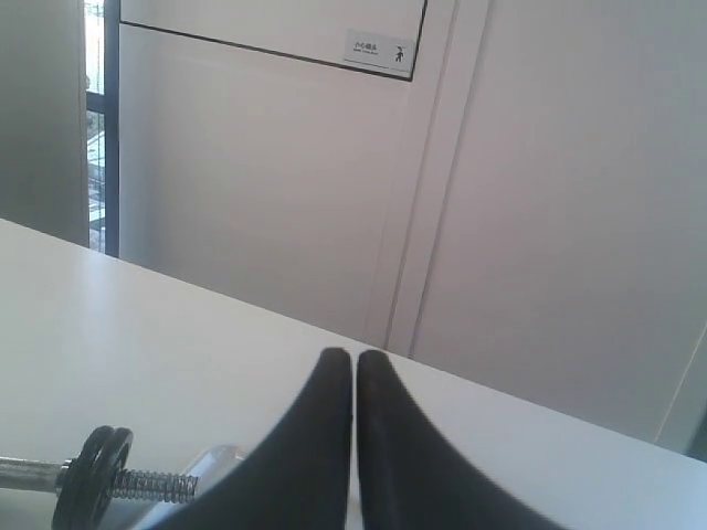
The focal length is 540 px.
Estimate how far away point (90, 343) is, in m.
0.738
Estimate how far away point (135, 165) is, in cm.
156.6
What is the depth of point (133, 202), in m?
1.618
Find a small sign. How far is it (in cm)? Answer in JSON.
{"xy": [379, 49], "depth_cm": 119.1}
